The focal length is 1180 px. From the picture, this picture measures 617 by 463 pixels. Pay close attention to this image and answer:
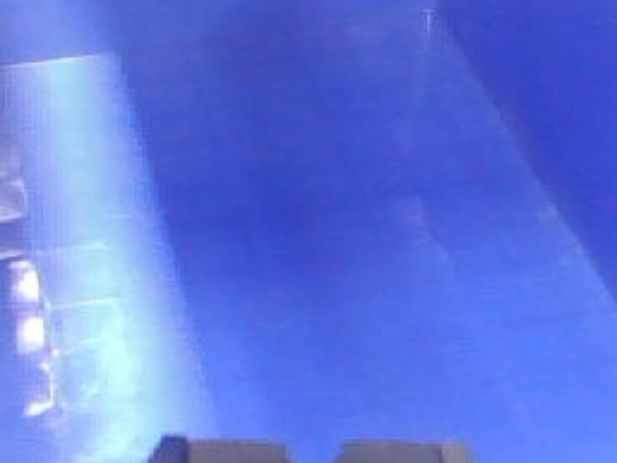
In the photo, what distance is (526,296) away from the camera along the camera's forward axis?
21.00 inches

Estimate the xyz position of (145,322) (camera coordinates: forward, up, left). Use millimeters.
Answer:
(518, -40, 72)

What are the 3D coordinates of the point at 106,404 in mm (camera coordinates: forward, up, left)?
(484, -71, 83)

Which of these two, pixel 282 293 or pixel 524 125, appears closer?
pixel 282 293

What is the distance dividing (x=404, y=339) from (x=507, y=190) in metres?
0.11

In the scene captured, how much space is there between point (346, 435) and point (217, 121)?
0.21m

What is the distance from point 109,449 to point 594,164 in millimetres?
246

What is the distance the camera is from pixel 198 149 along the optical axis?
1.991 feet

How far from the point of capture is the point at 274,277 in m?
0.54

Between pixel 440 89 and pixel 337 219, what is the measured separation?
118 millimetres

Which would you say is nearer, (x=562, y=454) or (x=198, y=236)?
(x=562, y=454)

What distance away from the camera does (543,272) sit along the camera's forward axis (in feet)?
1.78

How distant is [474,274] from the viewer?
543 mm

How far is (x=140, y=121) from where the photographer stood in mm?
622

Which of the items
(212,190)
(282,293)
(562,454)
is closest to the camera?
(562,454)

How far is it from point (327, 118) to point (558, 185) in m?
0.13

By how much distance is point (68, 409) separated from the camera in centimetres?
48.1

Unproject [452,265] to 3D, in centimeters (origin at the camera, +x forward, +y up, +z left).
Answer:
(54.9, -1.6, -6.7)

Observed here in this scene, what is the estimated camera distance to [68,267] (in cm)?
54.2

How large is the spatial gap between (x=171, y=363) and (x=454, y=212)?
6.36 inches

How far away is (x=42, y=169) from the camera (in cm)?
59.2

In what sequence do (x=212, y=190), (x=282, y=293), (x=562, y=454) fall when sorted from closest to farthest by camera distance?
(x=562, y=454)
(x=282, y=293)
(x=212, y=190)
